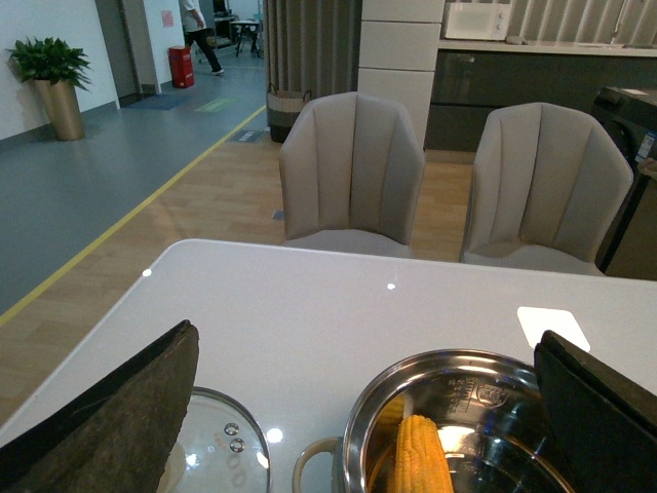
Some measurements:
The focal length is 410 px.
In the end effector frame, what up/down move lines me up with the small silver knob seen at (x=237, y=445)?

350 millimeters down

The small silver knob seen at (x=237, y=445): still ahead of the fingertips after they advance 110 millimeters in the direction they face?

Yes

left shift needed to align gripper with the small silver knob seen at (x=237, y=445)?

Yes

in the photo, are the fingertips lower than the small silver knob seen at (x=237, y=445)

No

